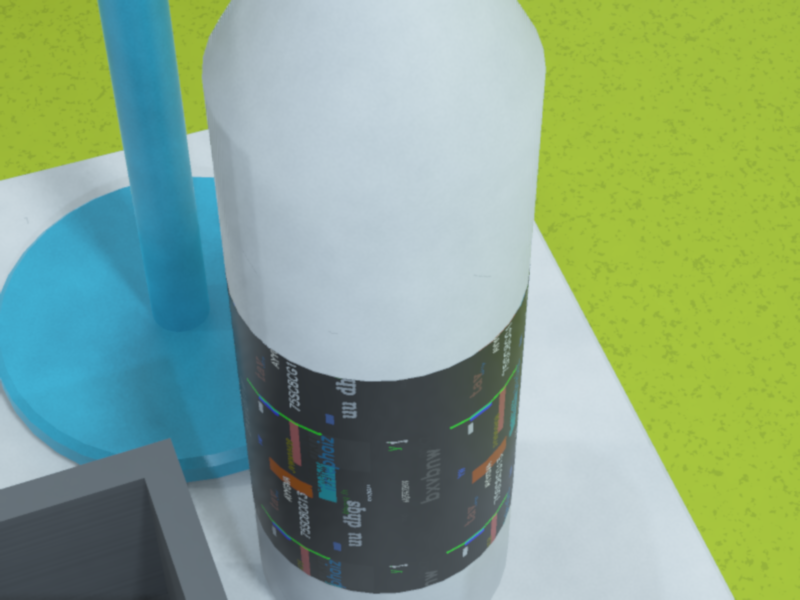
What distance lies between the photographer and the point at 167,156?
0.619m

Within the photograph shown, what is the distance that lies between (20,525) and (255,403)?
9.1 centimetres

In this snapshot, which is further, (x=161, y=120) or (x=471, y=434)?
(x=161, y=120)

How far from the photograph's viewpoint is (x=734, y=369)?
73.79 inches

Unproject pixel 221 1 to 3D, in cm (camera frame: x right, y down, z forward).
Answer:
(-21.8, -36.5, 223.3)

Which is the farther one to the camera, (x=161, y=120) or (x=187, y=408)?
(x=187, y=408)

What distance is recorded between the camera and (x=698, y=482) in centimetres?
178.7

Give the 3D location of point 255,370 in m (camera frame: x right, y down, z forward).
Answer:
(-0.042, 0.020, 0.526)

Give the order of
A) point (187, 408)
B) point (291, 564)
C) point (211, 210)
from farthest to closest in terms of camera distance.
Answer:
point (211, 210) > point (187, 408) > point (291, 564)

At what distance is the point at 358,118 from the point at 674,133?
5.550 ft

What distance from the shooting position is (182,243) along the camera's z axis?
2.147 feet

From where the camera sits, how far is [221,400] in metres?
0.671

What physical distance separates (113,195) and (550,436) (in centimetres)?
20.3

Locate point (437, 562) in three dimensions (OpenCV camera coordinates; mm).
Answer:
(12, 84, 582)

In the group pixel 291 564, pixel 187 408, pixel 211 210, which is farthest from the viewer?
pixel 211 210

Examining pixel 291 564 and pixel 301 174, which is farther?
pixel 291 564

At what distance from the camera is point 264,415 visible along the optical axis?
21.28 inches

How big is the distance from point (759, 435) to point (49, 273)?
1226 mm

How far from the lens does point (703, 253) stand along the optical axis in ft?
6.474

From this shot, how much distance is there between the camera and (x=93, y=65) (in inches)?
85.14

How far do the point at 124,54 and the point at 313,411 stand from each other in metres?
0.141

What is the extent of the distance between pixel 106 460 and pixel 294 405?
89 millimetres

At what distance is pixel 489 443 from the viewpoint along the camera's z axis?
1.805 ft
